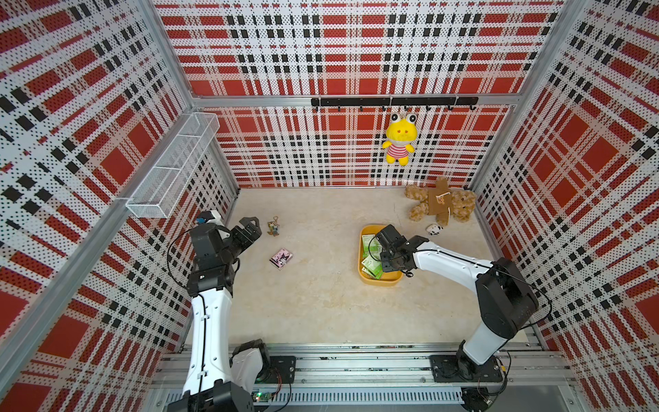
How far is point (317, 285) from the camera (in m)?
0.93
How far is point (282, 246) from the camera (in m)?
1.02
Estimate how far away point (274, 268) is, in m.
0.96
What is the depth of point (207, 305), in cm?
48.1
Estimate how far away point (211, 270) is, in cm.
53.8
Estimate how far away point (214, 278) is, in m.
0.52
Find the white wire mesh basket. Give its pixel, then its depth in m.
(157, 194), 0.704 m
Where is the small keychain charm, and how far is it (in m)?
(274, 229), 1.070 m
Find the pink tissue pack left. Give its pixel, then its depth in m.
(282, 256), 0.972 m
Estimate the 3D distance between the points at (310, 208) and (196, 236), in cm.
64.6
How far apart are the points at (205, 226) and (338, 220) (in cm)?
61.7
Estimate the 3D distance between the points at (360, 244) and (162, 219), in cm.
66.3
